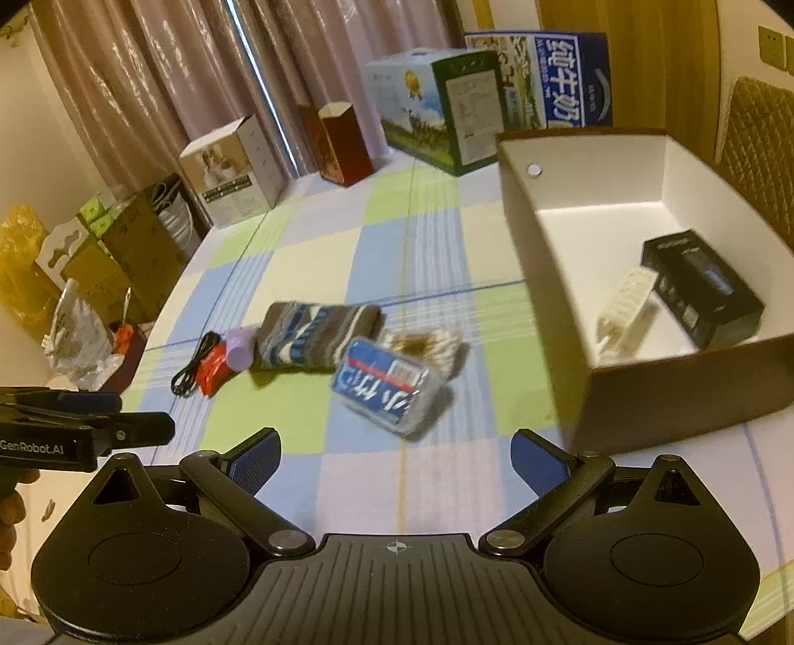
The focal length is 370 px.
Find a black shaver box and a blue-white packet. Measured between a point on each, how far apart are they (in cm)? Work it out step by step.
Black shaver box: at (702, 293), depth ≈ 24.2 cm
Blue-white packet: at (385, 392), depth ≈ 28.5 cm
Offset across the image ≈ 29.0 cm
Depth offset = 28.5 - 24.2 = 4.3 cm
Total distance = √(offset across the image² + depth offset²) = √(29.0² + 4.3²) = 29.3 cm
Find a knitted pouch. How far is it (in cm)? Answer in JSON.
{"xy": [318, 335], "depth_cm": 36.2}
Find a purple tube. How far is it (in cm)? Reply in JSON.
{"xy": [238, 350], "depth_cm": 34.2}
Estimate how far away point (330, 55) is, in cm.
110.2
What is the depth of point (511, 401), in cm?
29.0
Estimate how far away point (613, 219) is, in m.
0.397
